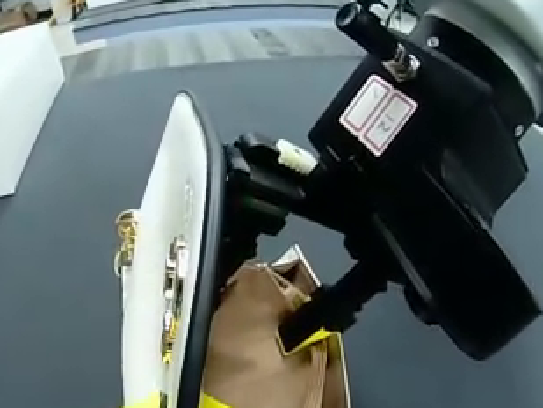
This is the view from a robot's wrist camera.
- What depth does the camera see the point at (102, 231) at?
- 15.3 inches
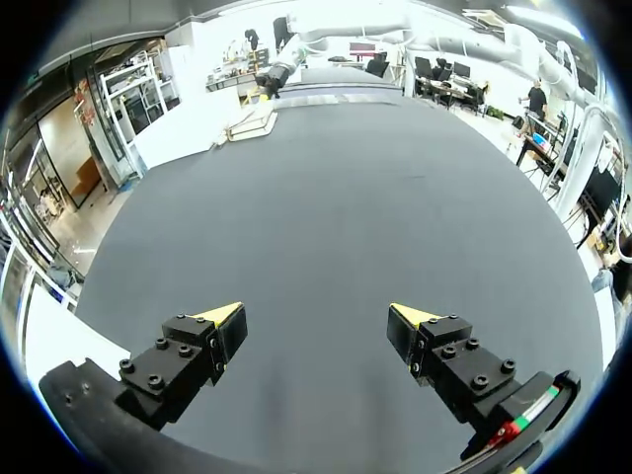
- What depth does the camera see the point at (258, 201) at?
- 14.6 inches
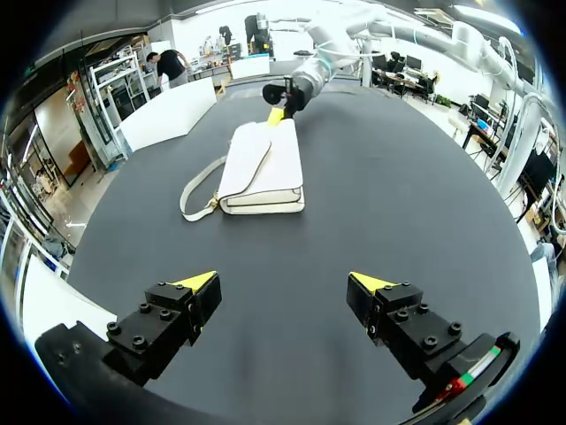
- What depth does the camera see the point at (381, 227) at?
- 10.7 inches
